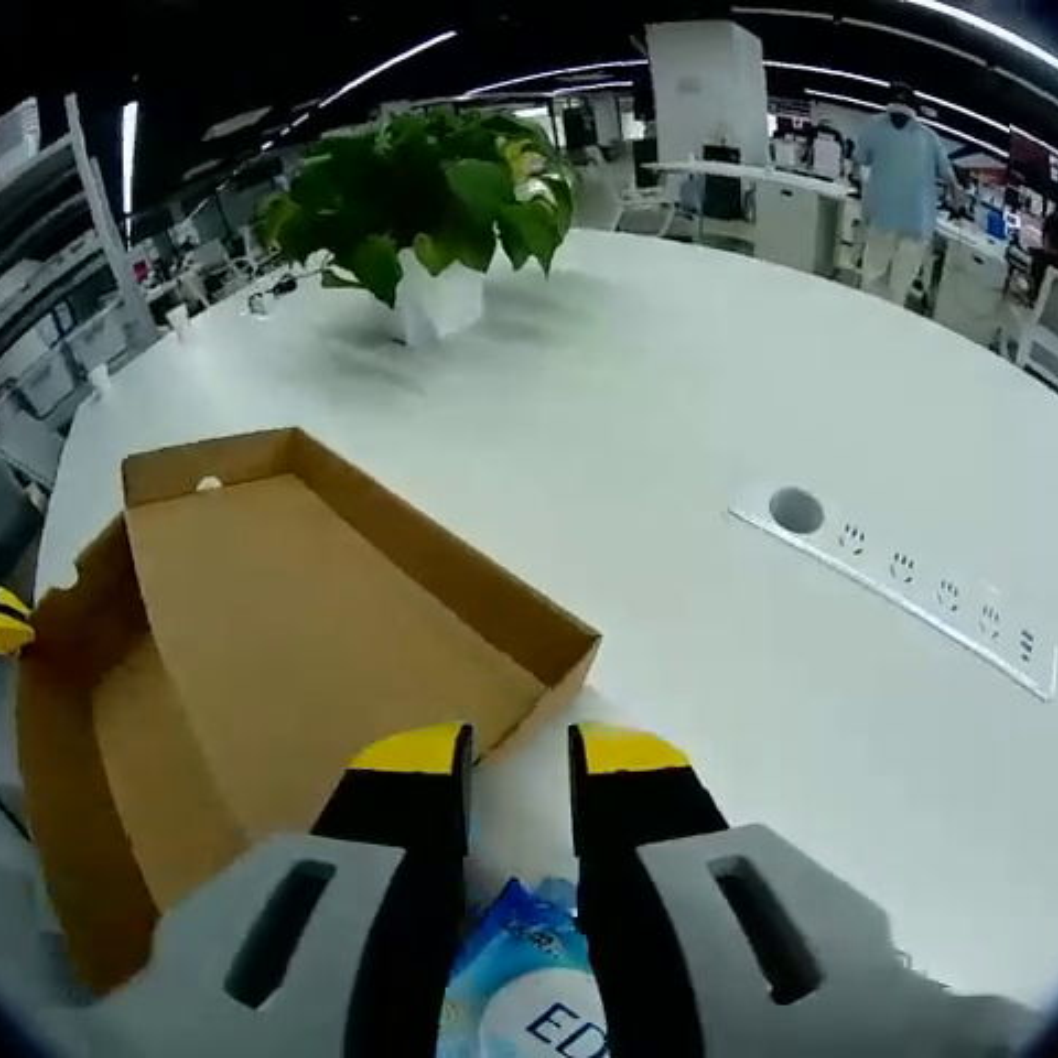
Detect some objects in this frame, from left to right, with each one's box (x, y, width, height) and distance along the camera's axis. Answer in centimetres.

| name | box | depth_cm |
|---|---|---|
| brown cardboard box | [18, 430, 582, 562] | 20.7 |
| green potted plant | [256, 108, 319, 236] | 37.5 |
| white office chair | [613, 187, 66, 51] | 220.5 |

